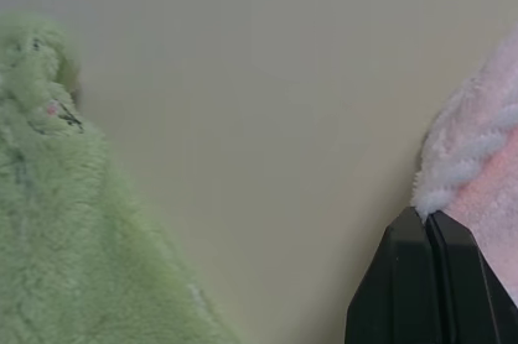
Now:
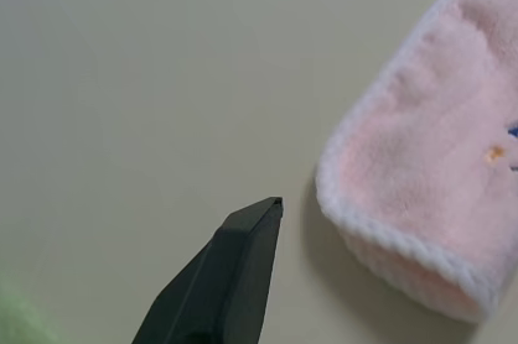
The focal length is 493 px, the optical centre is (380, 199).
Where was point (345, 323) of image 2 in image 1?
hidden
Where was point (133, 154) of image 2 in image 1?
[241, 49]
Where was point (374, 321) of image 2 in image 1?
hidden
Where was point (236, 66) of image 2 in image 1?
out of view
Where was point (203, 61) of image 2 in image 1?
out of view
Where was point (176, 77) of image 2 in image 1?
out of view
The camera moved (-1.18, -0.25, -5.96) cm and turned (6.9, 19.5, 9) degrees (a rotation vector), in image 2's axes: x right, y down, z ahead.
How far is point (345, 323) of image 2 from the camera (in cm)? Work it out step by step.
In image 1: hidden, so can't triangulate
Estimated depth ≈ 21.4 cm
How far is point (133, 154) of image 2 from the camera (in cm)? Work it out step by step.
In image 1: (241, 49)
Lens distortion: small
Corrected for the turn = (241, 49) rotated by (-6.9, -19.5, -9) degrees = (18, 132)
Shift in x = 18 - 133 = -115 px
Pixels from centre = 18 - 380 = -362 px
Depth = (focal length * move right - pixels from centre * move ahead) / shift = (493 * (-1.18) - (-362) * (-5.96)) / (-115) = (-581.74 - 2157.52) / (-115) = -2739.26 / (-115) = 23.8 cm
